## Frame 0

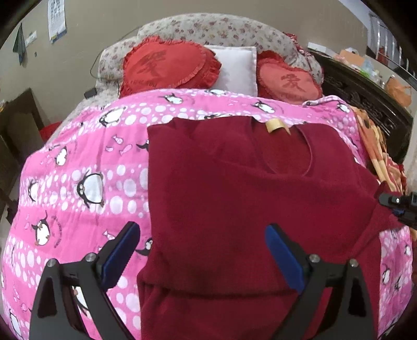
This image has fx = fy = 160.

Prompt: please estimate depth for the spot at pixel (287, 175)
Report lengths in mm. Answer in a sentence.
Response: I'd say 173 millimeters.

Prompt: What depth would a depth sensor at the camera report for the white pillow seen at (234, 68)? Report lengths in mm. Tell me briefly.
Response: Depth: 536 millimeters.

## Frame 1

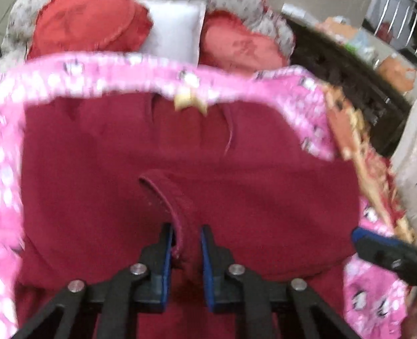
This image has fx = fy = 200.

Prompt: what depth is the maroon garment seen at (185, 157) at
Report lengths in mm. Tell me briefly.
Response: About 189 millimeters.

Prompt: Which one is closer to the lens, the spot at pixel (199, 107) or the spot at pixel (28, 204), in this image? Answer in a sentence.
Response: It looks like the spot at pixel (28, 204) is nearer.

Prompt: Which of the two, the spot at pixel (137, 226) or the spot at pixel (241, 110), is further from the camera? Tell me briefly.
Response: The spot at pixel (241, 110).

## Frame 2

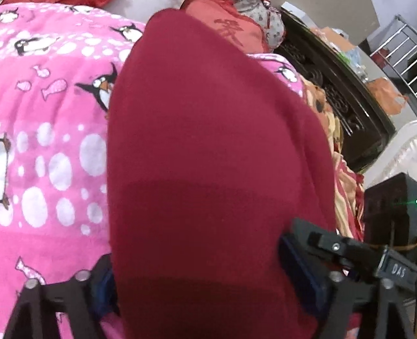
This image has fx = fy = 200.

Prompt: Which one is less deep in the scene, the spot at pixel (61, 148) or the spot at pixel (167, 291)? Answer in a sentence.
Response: The spot at pixel (167, 291) sits closer.

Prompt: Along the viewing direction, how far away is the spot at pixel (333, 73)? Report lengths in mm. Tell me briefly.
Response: 775 millimeters from the camera.

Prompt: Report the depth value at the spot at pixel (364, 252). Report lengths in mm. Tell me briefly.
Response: 87 millimeters or so.

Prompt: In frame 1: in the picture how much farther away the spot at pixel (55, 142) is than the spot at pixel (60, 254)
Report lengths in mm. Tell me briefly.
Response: Roughly 30 millimeters farther from the camera.

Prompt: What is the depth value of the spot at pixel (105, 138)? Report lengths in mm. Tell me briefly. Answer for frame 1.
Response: Close to 170 millimeters.

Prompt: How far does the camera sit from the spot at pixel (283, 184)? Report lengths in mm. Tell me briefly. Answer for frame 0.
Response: Roughly 171 millimeters from the viewpoint.

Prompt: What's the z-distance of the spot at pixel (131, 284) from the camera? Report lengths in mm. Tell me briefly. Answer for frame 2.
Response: Roughly 70 millimeters.

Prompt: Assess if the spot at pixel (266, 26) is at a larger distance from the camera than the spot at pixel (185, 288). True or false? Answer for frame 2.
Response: true

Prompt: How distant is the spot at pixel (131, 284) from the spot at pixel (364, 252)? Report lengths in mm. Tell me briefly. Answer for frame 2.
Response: Straight line: 132 millimeters.

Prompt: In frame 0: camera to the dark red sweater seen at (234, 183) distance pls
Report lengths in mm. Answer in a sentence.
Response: It's roughly 173 millimeters from the lens.

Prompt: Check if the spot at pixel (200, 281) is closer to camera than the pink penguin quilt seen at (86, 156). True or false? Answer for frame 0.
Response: true

